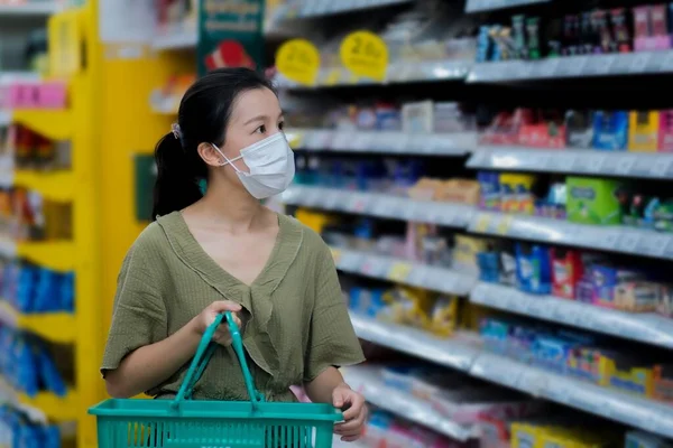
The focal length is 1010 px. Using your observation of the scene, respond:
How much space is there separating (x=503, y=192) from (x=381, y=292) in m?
1.01

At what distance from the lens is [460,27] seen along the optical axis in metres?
3.95

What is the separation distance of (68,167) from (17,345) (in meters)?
0.99

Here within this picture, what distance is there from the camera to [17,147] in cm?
541

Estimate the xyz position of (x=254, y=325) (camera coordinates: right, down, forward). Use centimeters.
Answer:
(-15, 18, 182)

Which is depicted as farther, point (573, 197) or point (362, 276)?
point (362, 276)

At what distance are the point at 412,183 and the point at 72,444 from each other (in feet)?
7.74

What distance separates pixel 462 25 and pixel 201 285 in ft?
7.95

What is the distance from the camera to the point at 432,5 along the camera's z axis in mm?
4098

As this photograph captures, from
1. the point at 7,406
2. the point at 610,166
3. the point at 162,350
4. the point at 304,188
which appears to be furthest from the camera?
the point at 7,406

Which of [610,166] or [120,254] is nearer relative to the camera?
[610,166]

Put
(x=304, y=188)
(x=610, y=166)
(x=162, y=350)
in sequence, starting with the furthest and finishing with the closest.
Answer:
(x=304, y=188)
(x=610, y=166)
(x=162, y=350)

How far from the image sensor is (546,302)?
10.6 ft

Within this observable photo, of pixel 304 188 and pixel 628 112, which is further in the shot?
pixel 304 188

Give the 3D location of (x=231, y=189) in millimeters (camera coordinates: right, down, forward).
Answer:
(-203, -66, 1960)

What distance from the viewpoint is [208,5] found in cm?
427

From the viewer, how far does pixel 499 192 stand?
354cm

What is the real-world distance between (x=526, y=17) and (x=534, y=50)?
241mm

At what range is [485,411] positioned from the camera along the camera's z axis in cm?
365

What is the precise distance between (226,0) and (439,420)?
1968mm

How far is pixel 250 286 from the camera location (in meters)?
1.83

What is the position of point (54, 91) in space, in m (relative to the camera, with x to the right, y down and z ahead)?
(-1.40, -0.66, 5.02)

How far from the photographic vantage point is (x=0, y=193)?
19.5ft
